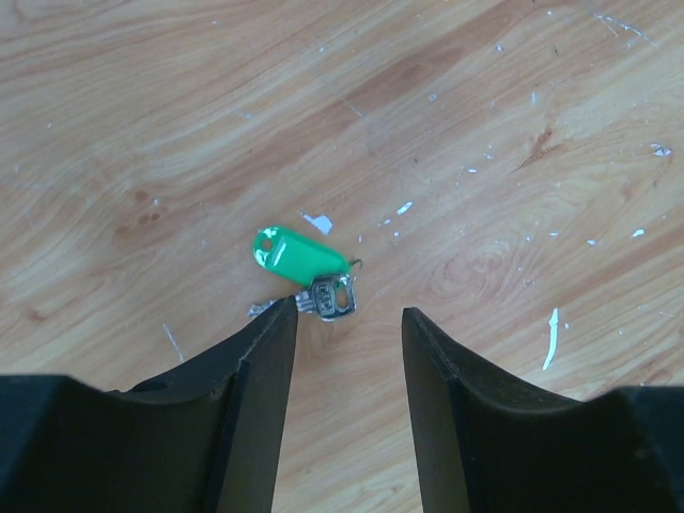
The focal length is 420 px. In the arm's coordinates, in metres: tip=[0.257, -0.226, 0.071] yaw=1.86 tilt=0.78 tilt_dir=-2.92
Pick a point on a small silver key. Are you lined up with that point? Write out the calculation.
Small silver key: pixel (316, 299)
Going straight down, the gripper lands at: (340, 287)
Gap right in the picture ≈ -0.011 m
Gap up in the picture ≈ -0.006 m
Picture right, in the arm's axes = (cos(yaw), sin(yaw)) = (cos(1.86), sin(1.86)) = (-0.285, 0.958)
Picture up, in the arm's axes = (-sin(yaw), cos(yaw)) = (-0.958, -0.285)
Move = gap right × picture right + gap up × picture up = -0.011 × (-0.285, 0.958) + (-0.006) × (-0.958, -0.285) = (0.009, -0.009) m
Target = tip + move = (0.257, -0.226) + (0.009, -0.009) = (0.266, -0.235) m
Length of the move = √(0.009² + (-0.009)²) = 0.013 m
Lined up (within 0.02 m)? 0.013 < 0.02, so yes
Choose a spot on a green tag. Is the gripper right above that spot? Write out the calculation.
Green tag: pixel (283, 251)
Going straight down, the gripper lands at: (340, 287)
Gap right in the picture ≈ -0.027 m
Gap up in the picture ≈ 0.017 m
Picture right, in the arm's axes = (cos(yaw), sin(yaw)) = (cos(1.86), sin(1.86)) = (-0.285, 0.958)
Picture up, in the arm's axes = (-sin(yaw), cos(yaw)) = (-0.958, -0.285)
Move = gap right × picture right + gap up × picture up = -0.027 × (-0.285, 0.958) + 0.017 × (-0.958, -0.285) = (-0.009, -0.031) m
Target = tip + move = (0.257, -0.226) + (-0.009, -0.031) = (0.248, -0.257) m
Length of the move = √((-0.009)² + (-0.031)²) = 0.032 m
Lined up (within 0.02 m)? 0.032 ≥ 0.02, so no
